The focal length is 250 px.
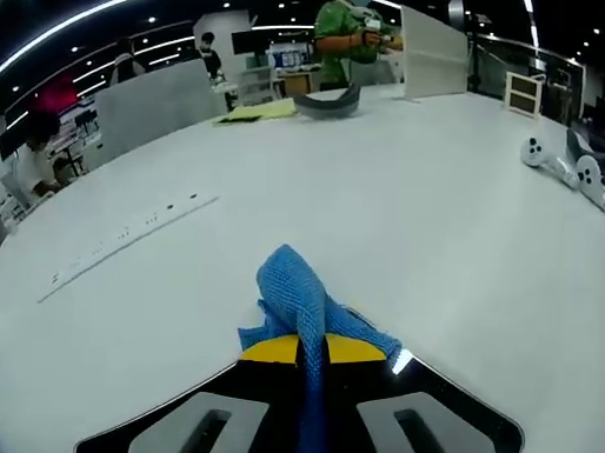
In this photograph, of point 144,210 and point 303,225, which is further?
point 144,210

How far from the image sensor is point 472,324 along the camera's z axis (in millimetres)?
122

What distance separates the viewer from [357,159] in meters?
0.33

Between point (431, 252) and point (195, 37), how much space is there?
19.850 feet

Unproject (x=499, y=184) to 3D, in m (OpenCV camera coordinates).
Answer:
(0.257, -0.055, 0.247)

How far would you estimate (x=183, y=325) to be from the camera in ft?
0.49

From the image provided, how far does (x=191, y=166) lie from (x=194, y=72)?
0.62m

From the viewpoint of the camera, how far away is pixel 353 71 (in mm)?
1114

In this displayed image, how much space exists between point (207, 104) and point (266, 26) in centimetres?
548.3

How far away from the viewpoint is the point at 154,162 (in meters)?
0.47

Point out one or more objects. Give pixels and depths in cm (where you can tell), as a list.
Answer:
- white board [433,50]: 71.4 cm
- mirror [451,414]
- yellow sheet [257,112]: 66.6 cm
- blue cleaning cloth [292,292]: 12.0 cm

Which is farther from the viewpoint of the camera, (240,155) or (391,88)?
(391,88)

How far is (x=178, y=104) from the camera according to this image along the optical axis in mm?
741

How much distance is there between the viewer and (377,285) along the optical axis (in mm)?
162

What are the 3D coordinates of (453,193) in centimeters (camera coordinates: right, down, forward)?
(16.8, -3.7, 24.0)

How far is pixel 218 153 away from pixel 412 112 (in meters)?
0.49

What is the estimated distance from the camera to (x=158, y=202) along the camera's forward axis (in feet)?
1.00

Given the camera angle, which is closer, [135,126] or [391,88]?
[135,126]
